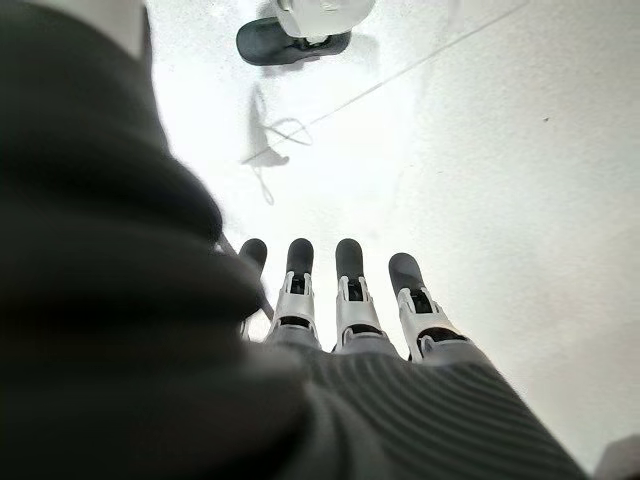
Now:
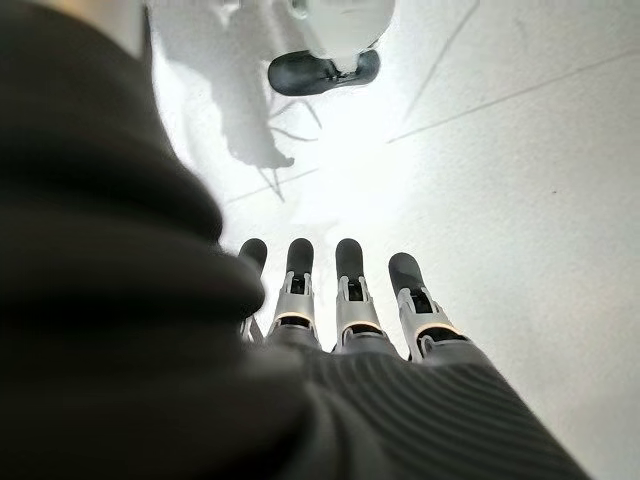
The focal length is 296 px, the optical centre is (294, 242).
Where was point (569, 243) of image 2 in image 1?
[567, 171]
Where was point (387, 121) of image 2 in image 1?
[364, 69]
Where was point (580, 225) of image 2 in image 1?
[577, 151]
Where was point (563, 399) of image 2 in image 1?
[579, 331]
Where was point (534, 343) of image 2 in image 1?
[542, 279]
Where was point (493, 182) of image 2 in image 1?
[481, 118]
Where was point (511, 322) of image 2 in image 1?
[516, 260]
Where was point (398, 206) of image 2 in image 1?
[387, 157]
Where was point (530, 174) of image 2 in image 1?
[519, 104]
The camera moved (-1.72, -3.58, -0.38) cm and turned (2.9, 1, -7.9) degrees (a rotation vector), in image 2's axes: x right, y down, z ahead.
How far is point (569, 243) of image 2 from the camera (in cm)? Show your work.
Match in image 1: (567, 171)
Lens distortion: small
With the camera's turn undone = (567, 171) rotated by (-2.9, -1, 7.9) degrees = (562, 224)
Disparity in y = 224 - 243 = -19 px
Pixels from centre = 224 - 242 = -18 px
Depth = (focal length * move down - pixels from centre * move ahead) / disparity = (296 * (-3.58) - (-18) * (-0.38)) / (-19) = (-1059.68 - 6.84) / (-19) = -1066.52 / (-19) = 56.1 cm
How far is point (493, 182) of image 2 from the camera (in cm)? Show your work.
Match in image 1: (481, 118)
Lens distortion: small
With the camera's turn undone = (481, 118) rotated by (-2.9, -1, 7.9) degrees = (484, 162)
Disparity in y = 162 - 182 = -20 px
Pixels from centre = 162 - 242 = -80 px
Depth = (focal length * move down - pixels from centre * move ahead) / disparity = (296 * (-3.58) - (-80) * (-0.38)) / (-20) = (-1059.68 - 30.4) / (-20) = -1090.08 / (-20) = 54.5 cm
